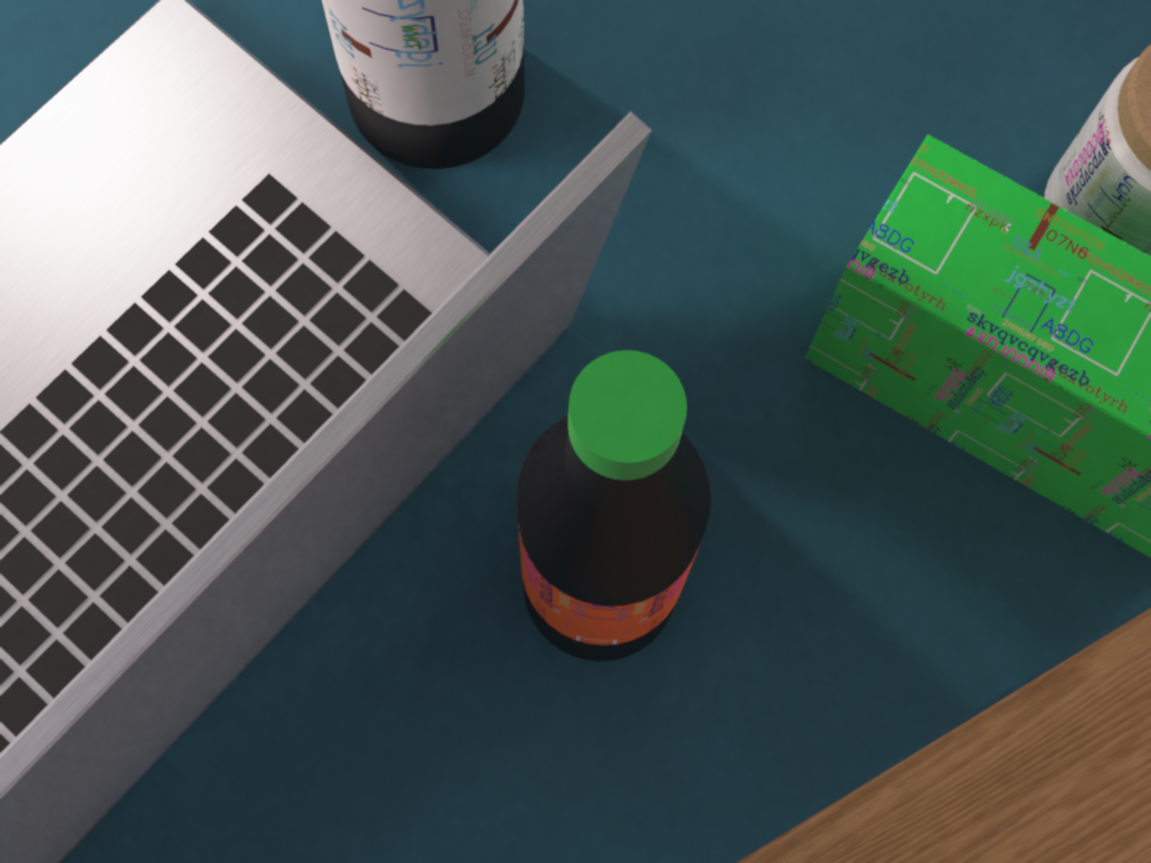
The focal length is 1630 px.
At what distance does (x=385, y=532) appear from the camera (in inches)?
25.22

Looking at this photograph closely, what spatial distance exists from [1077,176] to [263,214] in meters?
0.325

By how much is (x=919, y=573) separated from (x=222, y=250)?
0.307m

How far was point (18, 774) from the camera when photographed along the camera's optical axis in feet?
1.326

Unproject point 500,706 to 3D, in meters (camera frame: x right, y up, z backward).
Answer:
(-0.029, -0.105, -0.622)

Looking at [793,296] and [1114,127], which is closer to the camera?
[1114,127]

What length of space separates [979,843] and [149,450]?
106.5 cm

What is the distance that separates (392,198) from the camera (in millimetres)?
669

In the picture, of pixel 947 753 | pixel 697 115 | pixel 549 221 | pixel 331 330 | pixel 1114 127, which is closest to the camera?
pixel 549 221

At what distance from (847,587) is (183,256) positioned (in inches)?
11.65

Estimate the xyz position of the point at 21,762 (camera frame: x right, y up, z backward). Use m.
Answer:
(-0.137, -0.082, -0.405)

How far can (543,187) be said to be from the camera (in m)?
0.684

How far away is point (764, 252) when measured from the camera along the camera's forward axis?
67.7 cm

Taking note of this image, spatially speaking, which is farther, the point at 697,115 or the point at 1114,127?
the point at 697,115

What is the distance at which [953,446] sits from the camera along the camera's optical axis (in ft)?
2.147

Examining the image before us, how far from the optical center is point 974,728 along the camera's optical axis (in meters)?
1.511

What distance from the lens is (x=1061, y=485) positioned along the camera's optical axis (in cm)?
63.0
